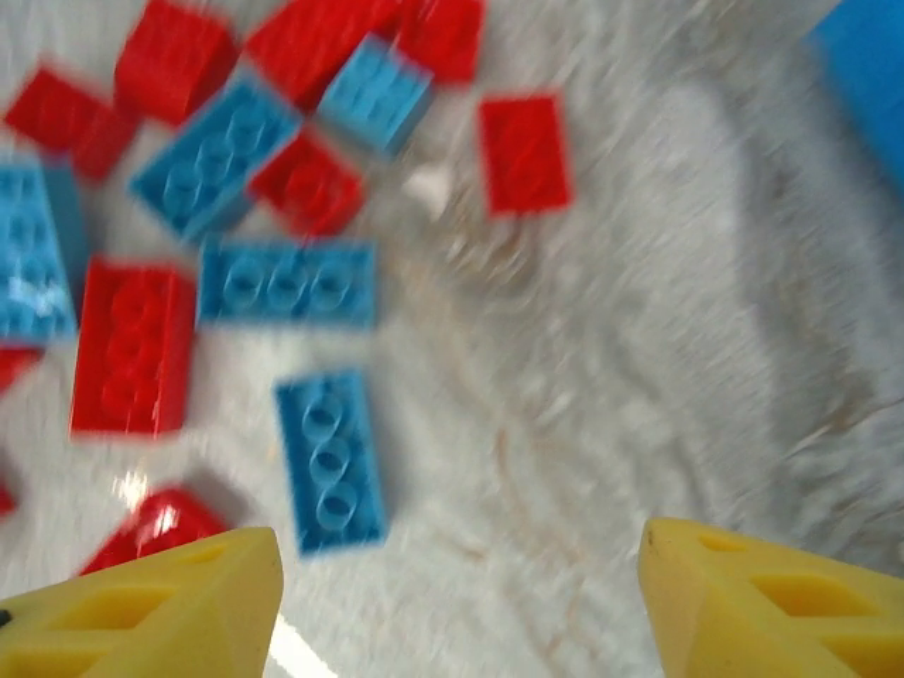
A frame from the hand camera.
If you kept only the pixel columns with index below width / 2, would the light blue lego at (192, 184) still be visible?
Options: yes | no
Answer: yes
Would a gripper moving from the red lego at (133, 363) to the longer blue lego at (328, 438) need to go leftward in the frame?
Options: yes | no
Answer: no
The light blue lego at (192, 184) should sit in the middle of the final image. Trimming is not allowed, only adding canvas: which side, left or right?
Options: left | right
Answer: left
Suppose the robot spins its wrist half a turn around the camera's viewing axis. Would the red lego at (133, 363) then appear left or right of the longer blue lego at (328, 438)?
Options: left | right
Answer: right
